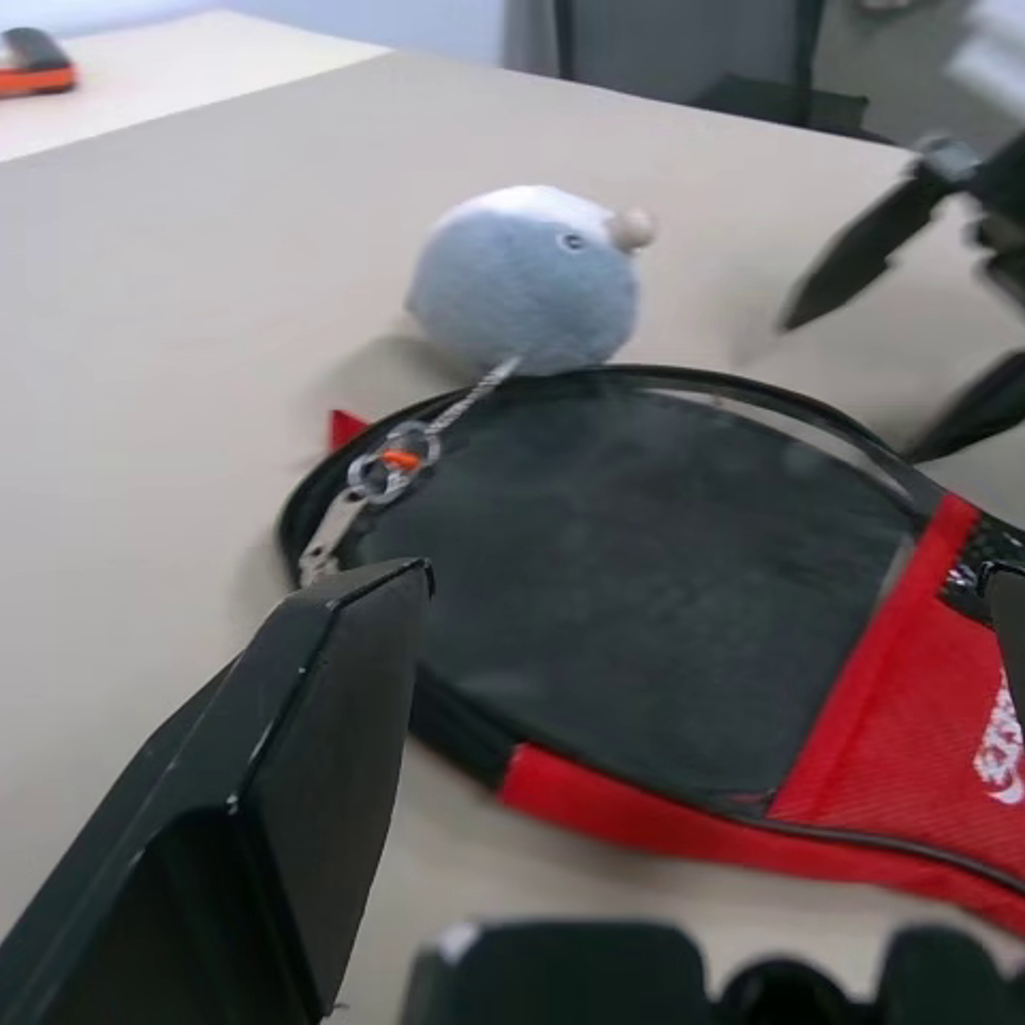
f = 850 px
- the small blue plush charm at pixel (524, 276) width estimate: 7.5 cm
